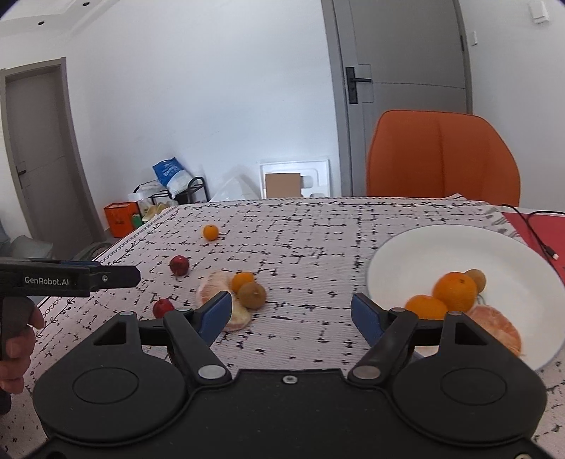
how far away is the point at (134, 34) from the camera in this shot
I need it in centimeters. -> The depth is 141.5 centimeters.
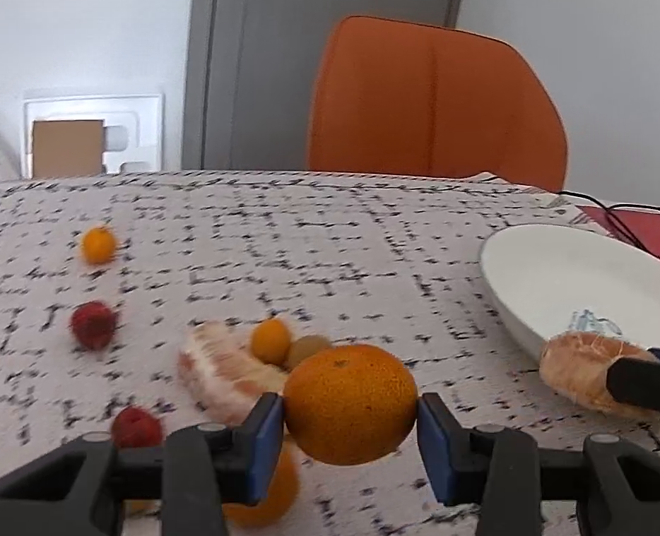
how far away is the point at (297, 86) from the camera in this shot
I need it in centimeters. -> The depth is 164.4 centimeters.
